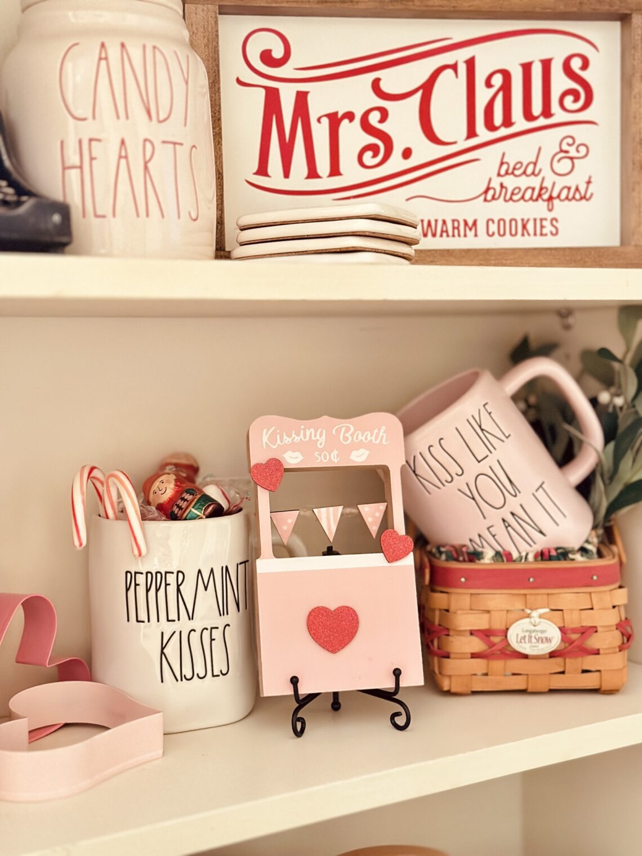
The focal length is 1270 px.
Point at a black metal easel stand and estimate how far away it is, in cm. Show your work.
Position in the image: (337, 704)
Edge pixels: (294, 708), (405, 702)
Span in the image = √((405 − 294)² + (708 − 702)²) = 111 px
Real span ≈ 6.1 cm
Distance = focal length × real span ÷ span in the image = 1270 × 6.1 ÷ 111 = 69.8 cm
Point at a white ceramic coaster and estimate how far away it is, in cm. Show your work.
Position in the image: (322, 248)
Edge pixels: (232, 251), (411, 248)
Span in the image = √((411 − 232)² + (251 − 248)²) = 179 px
Real span ≈ 9.4 cm
Distance = focal length × real span ÷ span in the image = 1270 × 9.4 ÷ 179 = 66.7 cm
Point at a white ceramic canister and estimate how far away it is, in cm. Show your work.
Position in the image: (176, 617)
Edge pixels: (151, 521), (204, 727)
Span in the image = √((204 − 151)² + (727 − 521)²) = 213 px
Real span ≈ 11.8 cm
Distance = focal length × real span ÷ span in the image = 1270 × 11.8 ÷ 213 = 70.4 cm
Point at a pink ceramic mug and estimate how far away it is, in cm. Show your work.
Position in the image: (495, 465)
Edge pixels: (399, 413), (591, 516)
Span in the image = √((591 − 399)² + (516 − 413)²) = 218 px
Real span ≈ 12.8 cm
Distance = focal length × real span ÷ span in the image = 1270 × 12.8 ÷ 218 = 74.6 cm
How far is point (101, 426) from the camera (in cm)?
77.7
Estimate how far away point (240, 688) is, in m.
0.73
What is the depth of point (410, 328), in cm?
86.6
